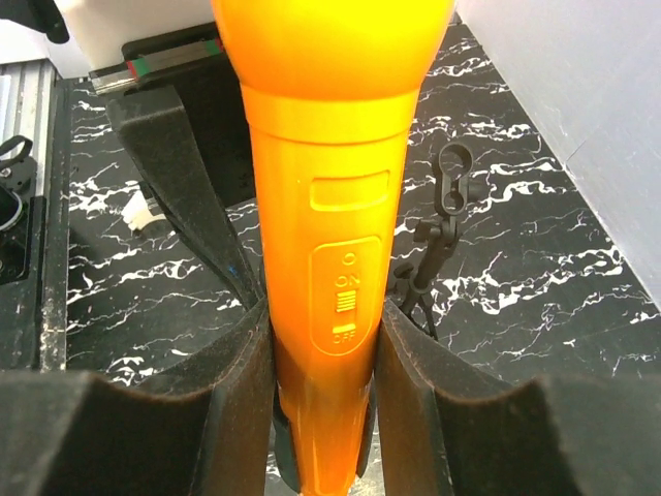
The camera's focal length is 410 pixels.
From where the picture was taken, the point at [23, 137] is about 55.9 cm away.
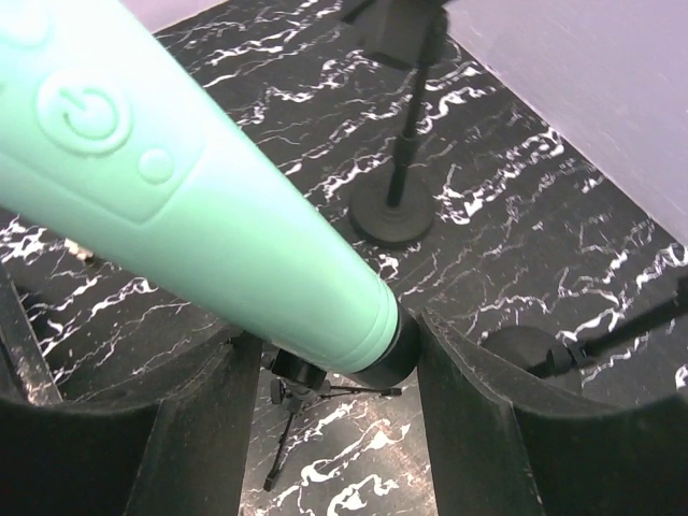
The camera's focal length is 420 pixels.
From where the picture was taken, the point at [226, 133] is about 6.9 cm away.
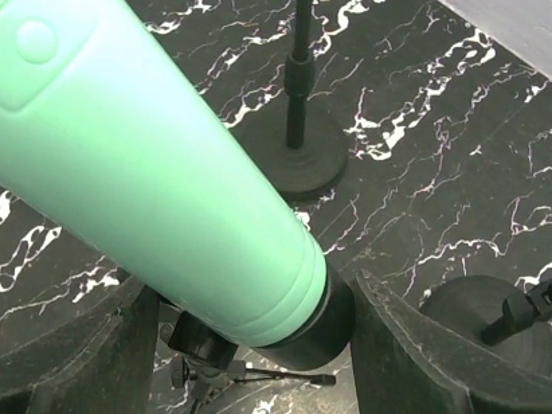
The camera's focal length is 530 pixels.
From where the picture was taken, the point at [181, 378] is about 44.7 cm away.
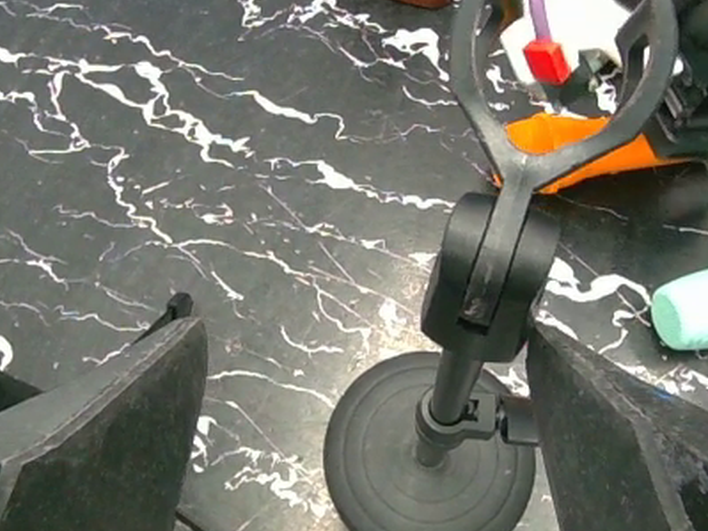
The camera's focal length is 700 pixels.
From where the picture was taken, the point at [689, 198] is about 44.2 cm away.
